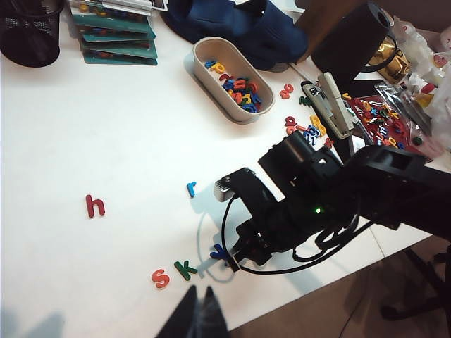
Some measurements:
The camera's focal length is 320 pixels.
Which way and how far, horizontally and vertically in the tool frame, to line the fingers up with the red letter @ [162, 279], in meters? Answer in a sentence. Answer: The alignment correction needed for the red letter @ [162, 279] in the gripper's frame is 0.088 m left and 0.265 m down.
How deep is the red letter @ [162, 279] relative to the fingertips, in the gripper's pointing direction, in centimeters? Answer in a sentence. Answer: The fingertips would draw even with the red letter @ [162, 279] after a forward move of 24.5 cm.
